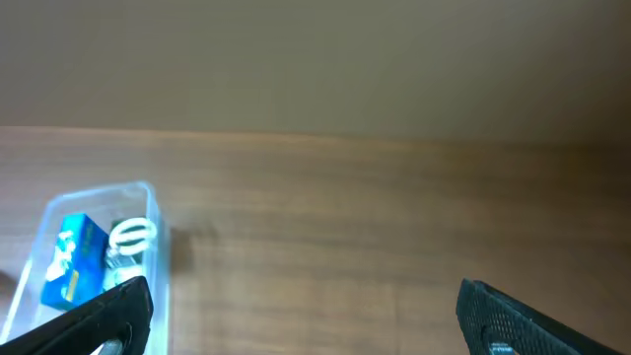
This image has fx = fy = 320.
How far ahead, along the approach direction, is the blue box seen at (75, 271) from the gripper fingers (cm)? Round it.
Approximately 21 cm

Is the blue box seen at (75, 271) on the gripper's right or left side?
Left

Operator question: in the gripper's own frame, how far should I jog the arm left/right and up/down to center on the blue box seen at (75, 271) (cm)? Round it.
Left: 28 cm, down: 18 cm

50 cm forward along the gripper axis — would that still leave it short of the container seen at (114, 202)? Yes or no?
No

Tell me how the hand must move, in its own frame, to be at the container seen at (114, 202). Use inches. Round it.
Left: 10 in, down: 5 in, forward: 12 in

